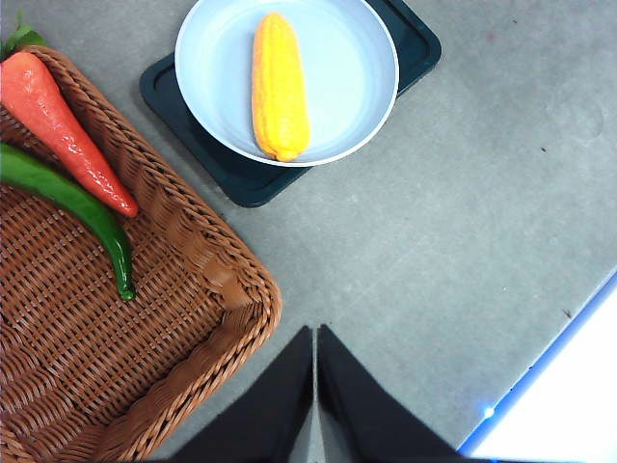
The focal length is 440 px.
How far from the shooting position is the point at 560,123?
46.0 cm

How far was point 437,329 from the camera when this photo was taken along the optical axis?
39.0 cm

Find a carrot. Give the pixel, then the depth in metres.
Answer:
(63, 124), 0.329 metres

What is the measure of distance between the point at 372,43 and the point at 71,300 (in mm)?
353

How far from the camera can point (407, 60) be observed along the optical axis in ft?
1.487

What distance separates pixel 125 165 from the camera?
0.345 m

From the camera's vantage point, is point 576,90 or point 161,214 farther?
point 576,90

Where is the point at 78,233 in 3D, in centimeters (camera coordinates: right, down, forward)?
(-19.2, 0.2, 35.6)

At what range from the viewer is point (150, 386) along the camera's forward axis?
1.106 ft

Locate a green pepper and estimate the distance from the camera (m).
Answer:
[72, 207], 0.336 m

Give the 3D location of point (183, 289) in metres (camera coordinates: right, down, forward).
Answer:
(-0.109, 0.048, 0.361)

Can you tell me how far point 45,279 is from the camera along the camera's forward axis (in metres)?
0.345

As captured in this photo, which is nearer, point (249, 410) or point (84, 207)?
point (249, 410)

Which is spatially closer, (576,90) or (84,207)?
(84,207)

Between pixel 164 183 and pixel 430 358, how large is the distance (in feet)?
0.864

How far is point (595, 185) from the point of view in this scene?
1.466 ft

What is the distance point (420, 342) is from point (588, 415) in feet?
0.532

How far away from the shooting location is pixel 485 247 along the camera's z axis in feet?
1.360

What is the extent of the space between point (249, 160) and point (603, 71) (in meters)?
0.404
